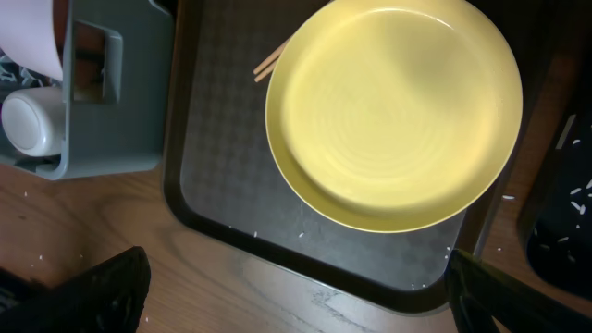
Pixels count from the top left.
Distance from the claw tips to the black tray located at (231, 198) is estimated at 0.220 m.
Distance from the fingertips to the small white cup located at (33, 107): 0.267 m.
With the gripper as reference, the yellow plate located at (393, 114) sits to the right.
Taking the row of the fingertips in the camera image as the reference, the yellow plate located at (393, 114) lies above it.
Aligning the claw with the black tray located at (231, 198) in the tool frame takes 0.064 m left and 0.086 m down.
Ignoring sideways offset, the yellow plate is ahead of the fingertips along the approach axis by 0.164 m.
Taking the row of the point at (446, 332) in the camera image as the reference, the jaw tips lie above it.
